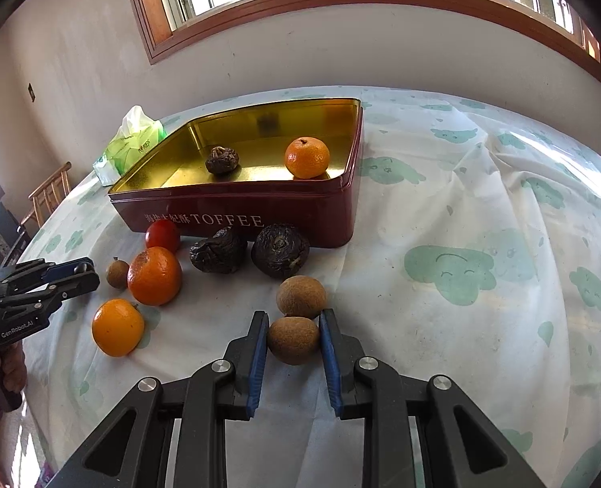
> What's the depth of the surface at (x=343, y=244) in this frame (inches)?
6.3 in
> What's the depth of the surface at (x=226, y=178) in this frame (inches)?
9.8 in
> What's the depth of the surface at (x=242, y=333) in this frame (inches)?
5.0 in
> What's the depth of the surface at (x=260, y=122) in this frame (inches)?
11.3 in
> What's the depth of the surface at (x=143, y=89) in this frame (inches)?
28.4 in
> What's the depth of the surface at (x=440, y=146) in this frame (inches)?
9.3 in
